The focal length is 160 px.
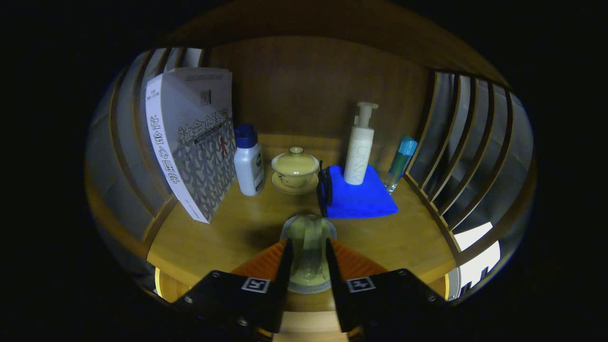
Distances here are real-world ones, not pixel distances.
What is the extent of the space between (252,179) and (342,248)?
182 mm

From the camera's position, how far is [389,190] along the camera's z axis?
0.302 meters

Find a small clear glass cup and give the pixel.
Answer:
(308, 249)

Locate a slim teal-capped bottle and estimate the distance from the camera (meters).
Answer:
[400,161], 0.257 meters

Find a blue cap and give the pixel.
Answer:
[246,137]

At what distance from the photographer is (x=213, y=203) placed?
0.701 feet

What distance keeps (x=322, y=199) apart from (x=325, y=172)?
3.24 inches

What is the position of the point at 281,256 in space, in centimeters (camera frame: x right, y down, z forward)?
(-2.1, 7.1, 10.5)

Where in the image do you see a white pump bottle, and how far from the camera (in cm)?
[359, 147], 25.4 cm

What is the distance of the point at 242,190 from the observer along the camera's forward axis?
252 millimetres

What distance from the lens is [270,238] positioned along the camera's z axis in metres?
0.197

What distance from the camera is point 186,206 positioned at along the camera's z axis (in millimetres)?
171

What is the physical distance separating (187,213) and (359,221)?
0.296 metres

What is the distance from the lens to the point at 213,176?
0.707 ft

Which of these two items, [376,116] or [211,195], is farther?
[376,116]

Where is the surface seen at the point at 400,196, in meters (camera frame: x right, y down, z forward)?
(0.200, 0.048, 0.293)

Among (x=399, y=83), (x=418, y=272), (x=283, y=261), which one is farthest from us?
(x=399, y=83)

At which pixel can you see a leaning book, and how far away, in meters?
[192, 137], 0.148 meters

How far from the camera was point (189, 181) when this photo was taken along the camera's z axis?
0.153 m

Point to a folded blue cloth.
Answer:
[358, 197]

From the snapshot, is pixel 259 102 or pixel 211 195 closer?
pixel 211 195

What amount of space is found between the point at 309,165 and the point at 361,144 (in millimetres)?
99

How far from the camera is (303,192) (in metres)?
0.277
